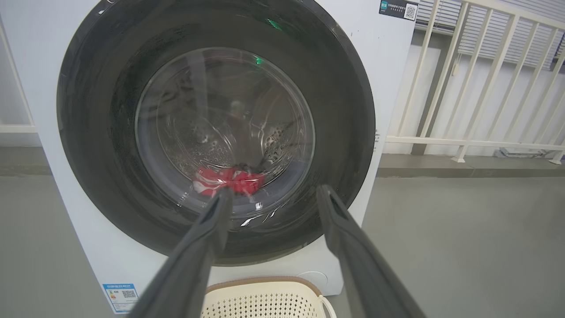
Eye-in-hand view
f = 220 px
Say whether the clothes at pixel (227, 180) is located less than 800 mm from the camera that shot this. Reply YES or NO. YES
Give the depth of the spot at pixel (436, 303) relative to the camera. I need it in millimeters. about 619 mm
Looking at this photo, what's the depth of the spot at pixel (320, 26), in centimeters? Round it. about 27 cm
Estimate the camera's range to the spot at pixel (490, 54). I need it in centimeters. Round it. about 130 cm
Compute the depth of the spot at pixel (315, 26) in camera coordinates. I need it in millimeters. about 273 mm
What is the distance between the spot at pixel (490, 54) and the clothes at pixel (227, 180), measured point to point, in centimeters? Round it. about 182 cm
